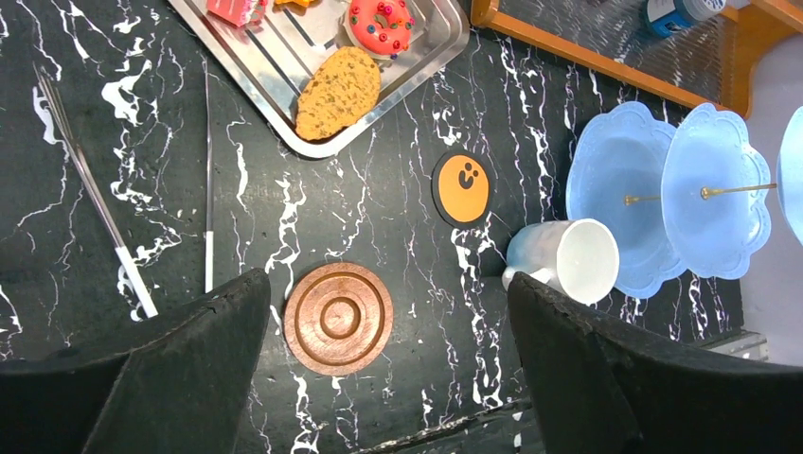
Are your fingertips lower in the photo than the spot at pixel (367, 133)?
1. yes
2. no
1. yes
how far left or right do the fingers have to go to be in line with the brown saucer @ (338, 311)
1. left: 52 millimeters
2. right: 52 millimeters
1. left: 52 millimeters
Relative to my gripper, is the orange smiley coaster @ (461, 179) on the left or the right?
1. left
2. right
2. right
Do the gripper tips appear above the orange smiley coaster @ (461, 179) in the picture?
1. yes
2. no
2. no
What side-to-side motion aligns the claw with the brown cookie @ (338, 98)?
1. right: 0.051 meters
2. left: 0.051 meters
2. left: 0.051 meters
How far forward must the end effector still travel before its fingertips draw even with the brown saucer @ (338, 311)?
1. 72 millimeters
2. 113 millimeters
2. 113 millimeters
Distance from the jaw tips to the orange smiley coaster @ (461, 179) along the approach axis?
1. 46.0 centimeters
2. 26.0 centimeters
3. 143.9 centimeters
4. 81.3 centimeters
2. 26.0 centimeters
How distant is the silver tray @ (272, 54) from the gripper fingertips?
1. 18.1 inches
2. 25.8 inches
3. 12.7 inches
3. 12.7 inches
